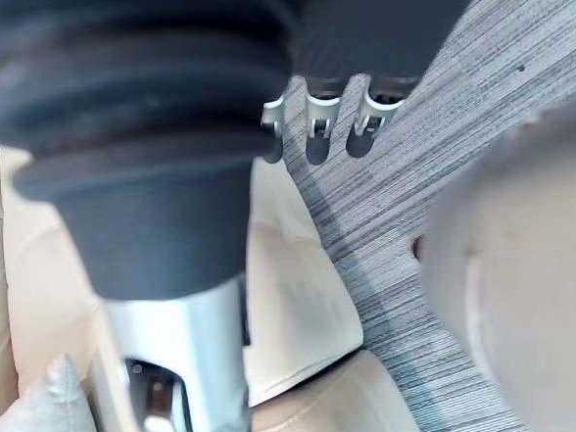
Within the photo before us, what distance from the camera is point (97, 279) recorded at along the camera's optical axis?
57mm

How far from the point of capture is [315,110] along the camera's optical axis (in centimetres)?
14.3

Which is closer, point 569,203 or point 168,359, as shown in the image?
point 168,359

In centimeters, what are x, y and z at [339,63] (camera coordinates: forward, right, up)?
(7.8, 1.3, 3.9)

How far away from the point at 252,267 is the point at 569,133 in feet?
1.030

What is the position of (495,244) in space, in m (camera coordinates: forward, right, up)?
(0.090, 0.061, -0.009)

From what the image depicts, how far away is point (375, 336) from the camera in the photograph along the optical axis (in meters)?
0.597

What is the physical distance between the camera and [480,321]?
9.4 cm

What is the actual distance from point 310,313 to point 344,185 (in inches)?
15.02

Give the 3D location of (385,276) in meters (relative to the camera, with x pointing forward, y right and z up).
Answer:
(0.607, 0.199, -0.125)

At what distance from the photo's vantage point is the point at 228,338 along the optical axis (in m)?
0.064

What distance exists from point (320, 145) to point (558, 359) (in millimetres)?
137

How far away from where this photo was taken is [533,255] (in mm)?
81

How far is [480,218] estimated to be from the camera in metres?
0.096

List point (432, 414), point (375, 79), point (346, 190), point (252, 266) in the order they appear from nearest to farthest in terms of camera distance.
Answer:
1. point (375, 79)
2. point (252, 266)
3. point (432, 414)
4. point (346, 190)

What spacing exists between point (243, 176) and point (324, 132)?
0.110 m

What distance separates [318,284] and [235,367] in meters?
0.384

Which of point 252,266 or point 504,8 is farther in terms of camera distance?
point 504,8

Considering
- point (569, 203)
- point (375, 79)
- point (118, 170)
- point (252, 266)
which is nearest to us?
point (118, 170)

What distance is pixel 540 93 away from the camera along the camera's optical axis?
0.534m

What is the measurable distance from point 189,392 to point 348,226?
0.627 m

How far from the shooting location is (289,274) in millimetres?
391

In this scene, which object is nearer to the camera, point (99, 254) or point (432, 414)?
point (99, 254)
